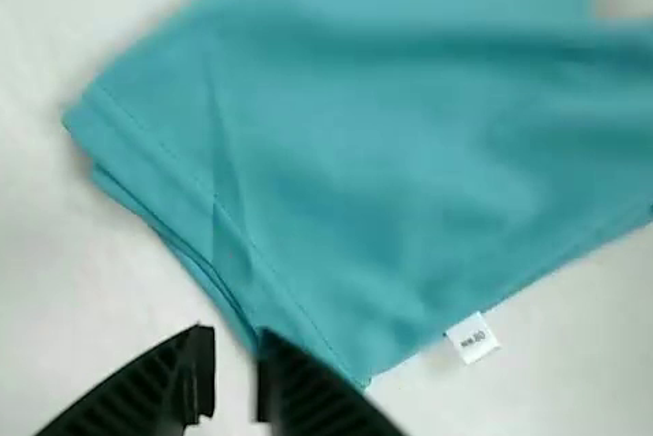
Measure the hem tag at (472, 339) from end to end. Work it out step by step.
True span ≈ 1.5 cm
Opposite edges: (461, 321), (483, 356)
Span in the image = √((483 - 461)² + (356 - 321)²) = 41 px
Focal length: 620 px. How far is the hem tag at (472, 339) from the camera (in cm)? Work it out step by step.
Depth = focal length · true span / span in the image = 620 · 1.5 / 41 = 22.7 cm
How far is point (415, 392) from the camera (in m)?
0.23
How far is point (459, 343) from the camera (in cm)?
22.6
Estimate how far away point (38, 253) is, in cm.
24.1
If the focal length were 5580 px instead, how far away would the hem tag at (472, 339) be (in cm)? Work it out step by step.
Depth = focal length · true span / span in the image = 5580 · 1.5 / 41 = 204.1 cm
